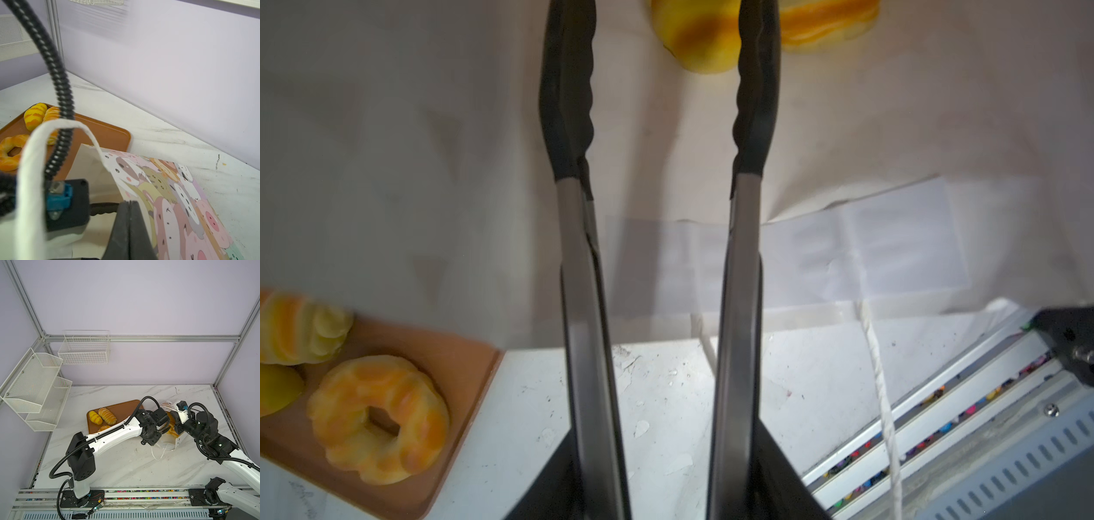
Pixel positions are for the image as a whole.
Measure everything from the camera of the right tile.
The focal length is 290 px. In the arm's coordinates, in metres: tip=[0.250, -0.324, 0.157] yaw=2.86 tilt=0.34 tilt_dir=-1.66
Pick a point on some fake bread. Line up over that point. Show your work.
Fake bread: pixel (696, 34)
Going straight down, the gripper lands at: (678, 299)
Gap right in the image ≈ 0.012 m
Gap up in the image ≈ 0.164 m
Image right, in the arm's axes = (cos(yaw), sin(yaw)) = (cos(2.86), sin(2.86)) = (-0.961, 0.278)
Image up, in the arm's axes = (-sin(yaw), cos(yaw)) = (-0.278, -0.961)
Move = gap right * image right + gap up * image up = 0.012 * (-0.961, 0.278) + 0.164 * (-0.278, -0.961) = (-0.057, -0.154) m
Goal = tip + move = (0.250, -0.324) + (-0.057, -0.154) = (0.193, -0.478) m
Length of the move = sqrt((-0.057)^2 + (-0.154)^2) = 0.164 m
Lined up before moving (within 0.02 m)? 0.164 >= 0.02, so no
